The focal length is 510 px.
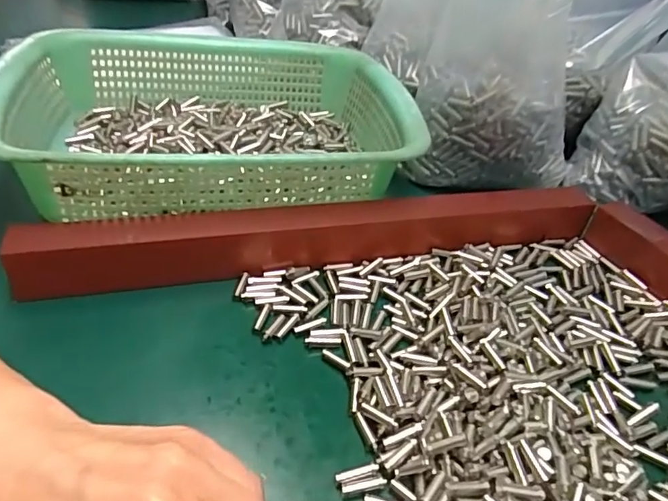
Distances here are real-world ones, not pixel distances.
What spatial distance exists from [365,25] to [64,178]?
0.361m

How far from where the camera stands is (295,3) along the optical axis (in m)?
0.537

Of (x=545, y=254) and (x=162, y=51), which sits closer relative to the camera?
(x=545, y=254)

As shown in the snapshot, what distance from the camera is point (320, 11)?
0.530 m

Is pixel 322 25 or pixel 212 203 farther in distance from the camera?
pixel 322 25

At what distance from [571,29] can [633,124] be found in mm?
134

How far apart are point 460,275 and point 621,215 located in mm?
137

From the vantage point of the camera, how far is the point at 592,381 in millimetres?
296

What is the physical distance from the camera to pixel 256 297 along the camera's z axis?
326 mm

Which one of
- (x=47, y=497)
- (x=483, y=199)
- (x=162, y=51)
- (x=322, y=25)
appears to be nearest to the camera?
(x=47, y=497)

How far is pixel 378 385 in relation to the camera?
27.8 cm

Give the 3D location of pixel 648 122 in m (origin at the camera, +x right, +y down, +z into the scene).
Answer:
(0.246, -0.101, 0.394)

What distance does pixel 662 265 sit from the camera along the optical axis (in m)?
0.351

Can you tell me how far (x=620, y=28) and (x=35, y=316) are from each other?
0.495 meters

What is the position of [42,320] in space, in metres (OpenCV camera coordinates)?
(-0.171, 0.041, 0.308)

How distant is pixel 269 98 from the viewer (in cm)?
50.8

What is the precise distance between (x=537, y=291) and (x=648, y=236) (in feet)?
0.292

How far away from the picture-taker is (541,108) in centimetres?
39.2

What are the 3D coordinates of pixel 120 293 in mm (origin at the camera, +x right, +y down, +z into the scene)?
(-133, 26, 325)

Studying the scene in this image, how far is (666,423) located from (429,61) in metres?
0.305

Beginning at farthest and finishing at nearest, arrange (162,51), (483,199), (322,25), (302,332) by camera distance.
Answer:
(322,25)
(162,51)
(483,199)
(302,332)

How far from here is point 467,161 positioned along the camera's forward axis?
16.47 inches

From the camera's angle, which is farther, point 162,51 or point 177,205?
point 162,51
